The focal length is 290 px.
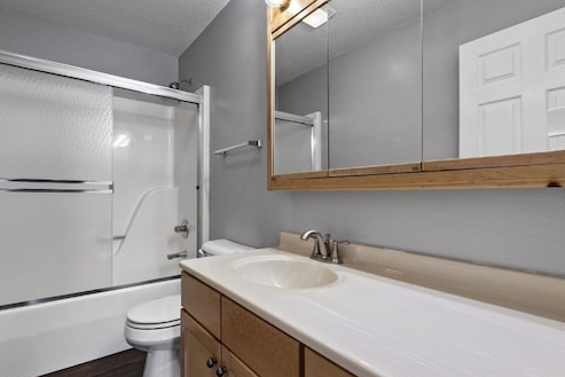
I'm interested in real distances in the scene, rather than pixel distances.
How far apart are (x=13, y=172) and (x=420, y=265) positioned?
90.3 inches

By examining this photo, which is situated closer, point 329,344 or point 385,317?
point 329,344

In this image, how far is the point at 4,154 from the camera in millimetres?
1760

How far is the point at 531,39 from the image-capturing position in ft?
2.42

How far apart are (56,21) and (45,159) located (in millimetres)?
1246

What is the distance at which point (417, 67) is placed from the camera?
97 cm

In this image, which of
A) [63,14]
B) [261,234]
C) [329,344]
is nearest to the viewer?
[329,344]

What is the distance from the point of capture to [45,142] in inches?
74.3

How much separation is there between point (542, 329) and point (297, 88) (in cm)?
124

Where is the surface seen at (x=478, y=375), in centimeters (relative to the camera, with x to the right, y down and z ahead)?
(31, 29, 45)

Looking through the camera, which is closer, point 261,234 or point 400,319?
point 400,319

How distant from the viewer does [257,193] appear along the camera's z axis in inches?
68.6

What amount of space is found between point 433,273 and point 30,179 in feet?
7.50

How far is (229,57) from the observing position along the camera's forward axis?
2065 mm

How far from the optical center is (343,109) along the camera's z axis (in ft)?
4.01

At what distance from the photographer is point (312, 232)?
118 centimetres

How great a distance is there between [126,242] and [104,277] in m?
0.54

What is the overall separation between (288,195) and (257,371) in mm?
901

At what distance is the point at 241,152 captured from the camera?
1.88 m

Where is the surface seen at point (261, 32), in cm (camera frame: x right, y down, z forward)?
(-12, -92, 175)

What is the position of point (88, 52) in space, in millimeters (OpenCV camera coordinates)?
(-1639, -1149, 2483)

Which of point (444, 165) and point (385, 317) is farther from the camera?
point (444, 165)

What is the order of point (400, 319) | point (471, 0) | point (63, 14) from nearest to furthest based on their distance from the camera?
point (400, 319) → point (471, 0) → point (63, 14)
